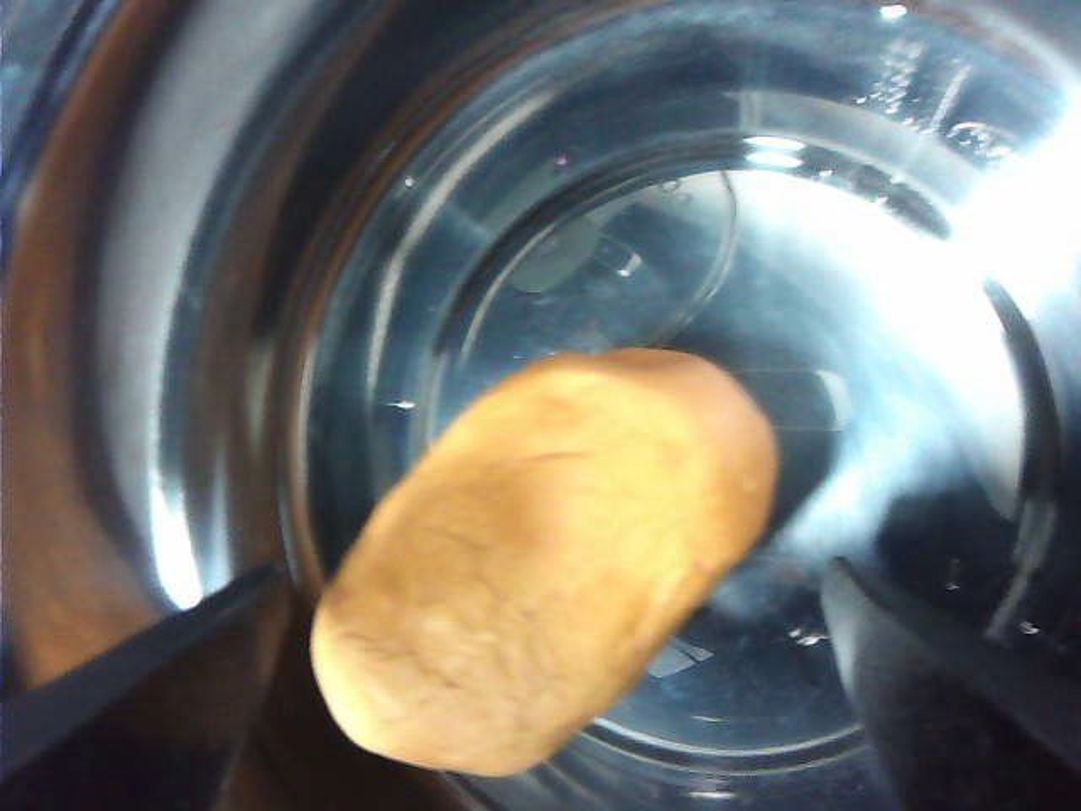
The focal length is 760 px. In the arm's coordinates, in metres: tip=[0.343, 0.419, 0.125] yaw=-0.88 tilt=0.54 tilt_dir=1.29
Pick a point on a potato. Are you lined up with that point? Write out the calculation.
Potato: at (541, 560)
Spot straight below the gripper: (560, 586)
Error right in the picture ≈ 0.002 m
Error up in the picture ≈ 0.007 m
Picture right, in the arm's axes = (cos(yaw), sin(yaw)) = (cos(-0.88), sin(-0.88)) = (0.637, -0.771)
Picture up, in the arm's axes = (-sin(yaw), cos(yaw)) = (0.771, 0.637)
Move = error right * picture right + error up * picture up = 0.002 * (0.637, -0.771) + 0.007 * (0.771, 0.637) = (0.007, 0.003) m
New position = tip + move = (0.343, 0.419) + (0.007, 0.003) = (0.350, 0.422) m
Length of the move = sqrt(0.007^2 + 0.003^2) = 0.008 m
Lined up (within 0.02 m)? 0.008 < 0.02, so yes
